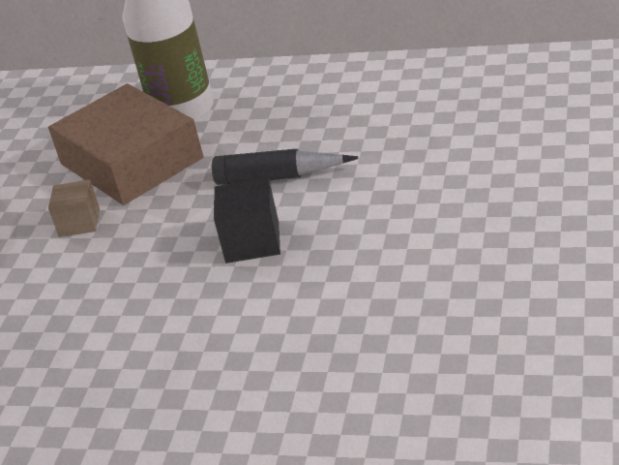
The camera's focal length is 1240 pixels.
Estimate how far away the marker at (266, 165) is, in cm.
75.9
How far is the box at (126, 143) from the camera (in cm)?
82.3
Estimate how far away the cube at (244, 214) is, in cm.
72.5
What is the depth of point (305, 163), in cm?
75.4
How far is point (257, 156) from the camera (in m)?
0.759
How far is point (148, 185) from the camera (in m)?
0.779
